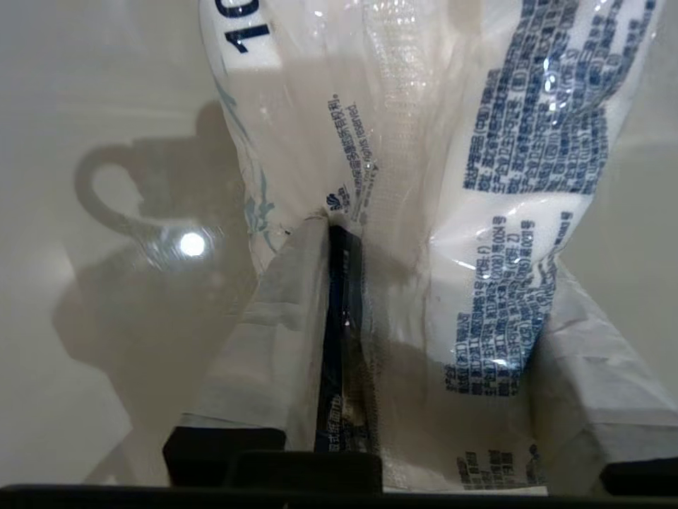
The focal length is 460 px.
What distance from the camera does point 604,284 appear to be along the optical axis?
13.61 inches

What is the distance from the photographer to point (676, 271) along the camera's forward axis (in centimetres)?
33.6

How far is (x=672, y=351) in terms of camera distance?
0.36 meters

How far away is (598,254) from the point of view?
33.9 cm

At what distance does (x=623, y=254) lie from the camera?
337 millimetres

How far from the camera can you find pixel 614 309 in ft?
1.15

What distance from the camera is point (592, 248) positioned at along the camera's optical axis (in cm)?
33.8

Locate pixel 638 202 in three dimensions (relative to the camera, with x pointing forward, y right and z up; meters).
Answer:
(0.322, 0.222, 0.039)

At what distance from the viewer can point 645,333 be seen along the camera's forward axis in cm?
35.4

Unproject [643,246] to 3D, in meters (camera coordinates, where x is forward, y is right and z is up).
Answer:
(0.333, 0.234, 0.006)

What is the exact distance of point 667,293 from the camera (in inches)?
13.47
